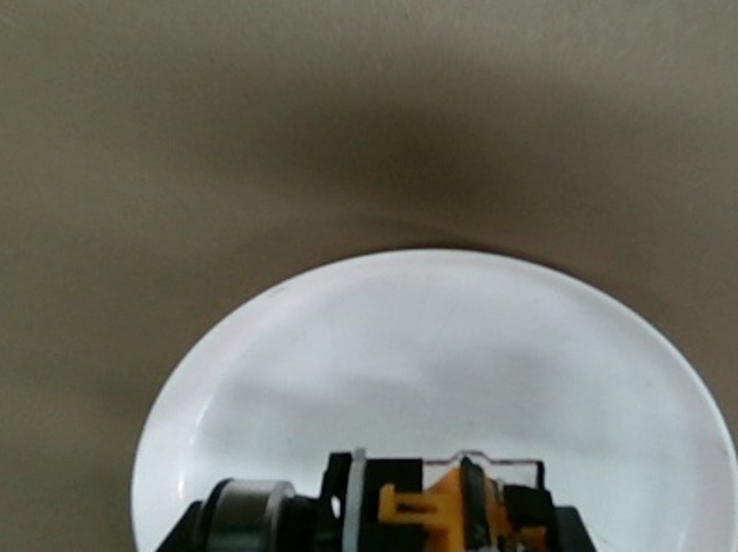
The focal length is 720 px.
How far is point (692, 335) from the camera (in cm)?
21.8
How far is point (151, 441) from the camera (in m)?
0.214
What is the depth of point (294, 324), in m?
0.216
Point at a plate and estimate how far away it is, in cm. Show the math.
Position in the image: (409, 354)
Opposite edges: (162, 389), (734, 455)
Apparent size = √((734 − 162)² + (455 − 389)²) = 576 px
True size ≈ 16.7 cm
Distance = focal length × true size / apparent size = 720 × 16.7 / 576 = 20.9 cm
